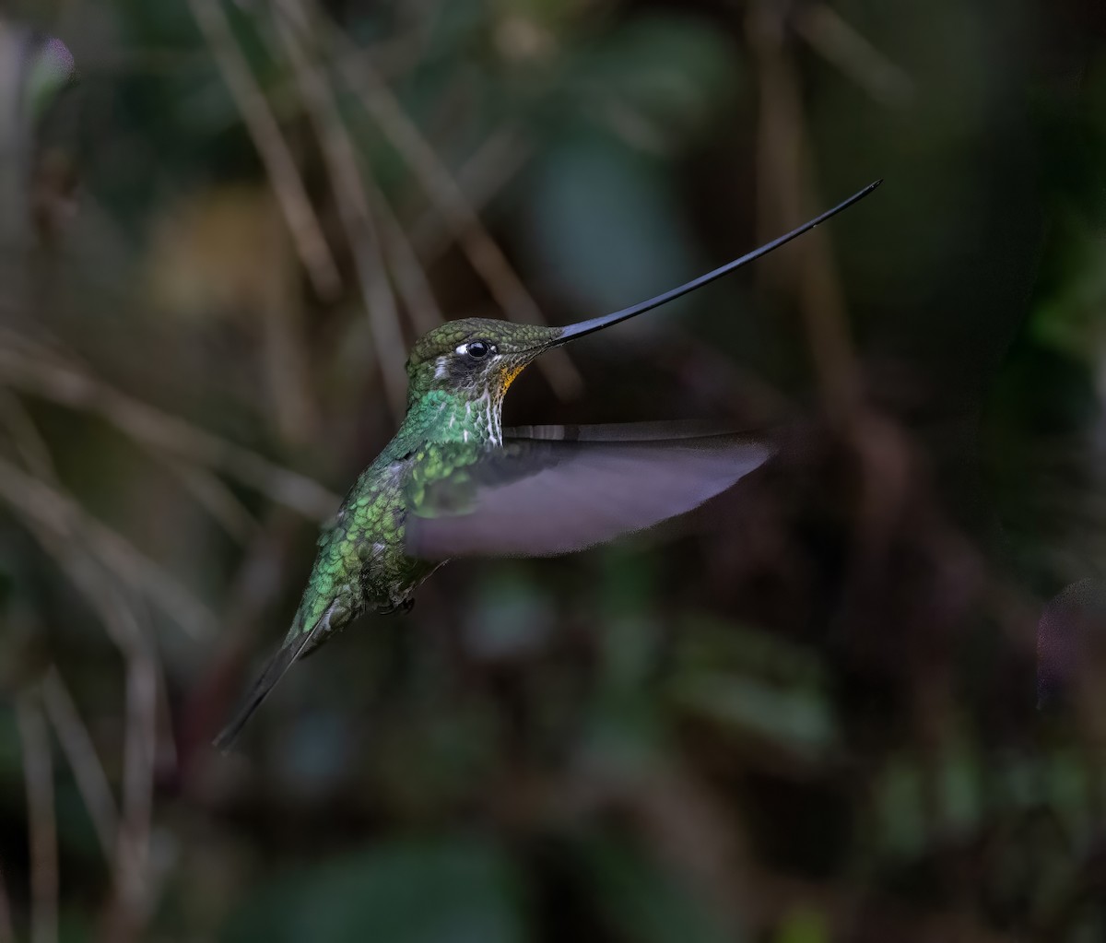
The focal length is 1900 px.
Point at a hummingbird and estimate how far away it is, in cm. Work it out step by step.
Position in the image: (502, 474)
Edges: (220, 734), (878, 181)
Apparent span = sqrt((878 - 220)^2 + (734 - 181)^2) = 860 px
Physical span: about 21.0 cm
Distance from the camera = focal length * physical span / apparent span = 1900 * 21.0 / 860 = 46.4 cm
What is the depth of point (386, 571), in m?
0.50
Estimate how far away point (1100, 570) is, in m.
0.67
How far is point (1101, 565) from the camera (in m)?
0.68
